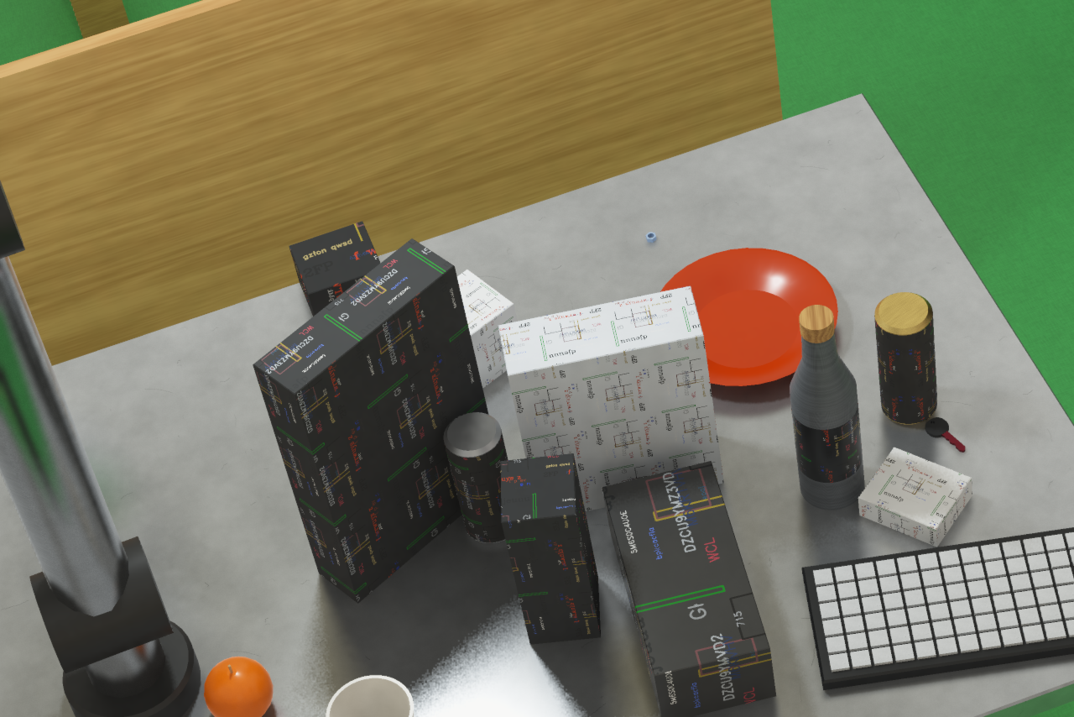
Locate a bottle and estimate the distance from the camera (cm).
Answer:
[826, 417], 253.5 cm

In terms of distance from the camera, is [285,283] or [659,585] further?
[285,283]

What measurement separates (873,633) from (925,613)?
50 mm

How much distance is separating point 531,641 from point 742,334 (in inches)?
16.07

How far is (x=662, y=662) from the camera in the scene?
245.3cm

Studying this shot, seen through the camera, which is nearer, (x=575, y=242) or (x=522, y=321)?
(x=522, y=321)

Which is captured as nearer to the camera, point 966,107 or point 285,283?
point 285,283

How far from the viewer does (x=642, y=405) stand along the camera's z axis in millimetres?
2574

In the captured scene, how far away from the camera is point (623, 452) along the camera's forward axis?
261.8cm

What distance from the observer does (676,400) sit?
257.6cm

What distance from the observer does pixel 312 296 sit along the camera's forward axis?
283.9 centimetres

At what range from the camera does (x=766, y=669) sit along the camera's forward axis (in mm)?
2470

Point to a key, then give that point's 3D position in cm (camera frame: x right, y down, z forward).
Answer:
[942, 431], at (38.0, 6.8, 267.2)

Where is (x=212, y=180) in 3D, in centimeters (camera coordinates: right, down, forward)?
(-36.6, -20.0, 321.5)

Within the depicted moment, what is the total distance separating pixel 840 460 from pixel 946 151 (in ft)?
5.75

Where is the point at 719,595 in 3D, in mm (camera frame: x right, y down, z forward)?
(160, 207, 2493)

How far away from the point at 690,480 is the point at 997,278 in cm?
159.0

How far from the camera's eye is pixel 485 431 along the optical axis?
257.7 cm

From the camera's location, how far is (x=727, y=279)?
283.2 cm
